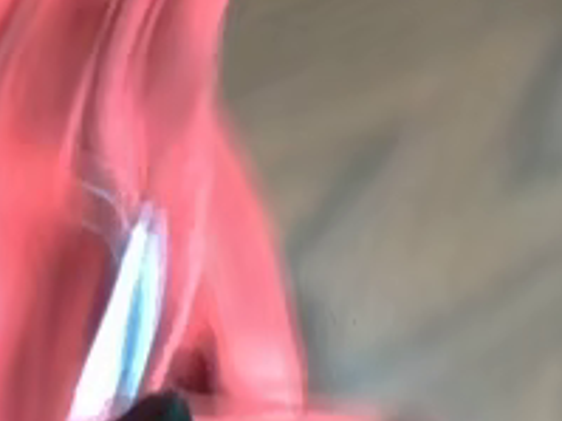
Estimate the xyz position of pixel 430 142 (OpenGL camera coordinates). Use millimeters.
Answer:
(46, 21, -273)

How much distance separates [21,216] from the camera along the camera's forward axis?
0.730 feet

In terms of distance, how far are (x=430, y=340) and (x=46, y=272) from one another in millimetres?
117

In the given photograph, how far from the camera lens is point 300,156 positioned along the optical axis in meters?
0.255

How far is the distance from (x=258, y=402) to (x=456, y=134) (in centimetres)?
9.8

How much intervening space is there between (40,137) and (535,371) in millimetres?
176

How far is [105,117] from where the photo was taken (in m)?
0.222

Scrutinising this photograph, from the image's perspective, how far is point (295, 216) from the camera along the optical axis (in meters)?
0.256

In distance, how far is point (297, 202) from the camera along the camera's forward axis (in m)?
0.256

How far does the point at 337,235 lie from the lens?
263 mm

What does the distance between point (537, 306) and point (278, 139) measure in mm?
111

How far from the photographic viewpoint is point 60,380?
229 millimetres

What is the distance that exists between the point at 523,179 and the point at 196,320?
0.384ft

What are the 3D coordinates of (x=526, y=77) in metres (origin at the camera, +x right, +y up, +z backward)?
(0.080, 0.043, -0.287)

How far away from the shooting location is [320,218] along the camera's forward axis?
0.260 m

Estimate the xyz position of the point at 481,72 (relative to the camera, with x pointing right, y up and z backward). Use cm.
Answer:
(6.3, 4.3, -27.9)

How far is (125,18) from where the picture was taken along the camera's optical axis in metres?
0.221
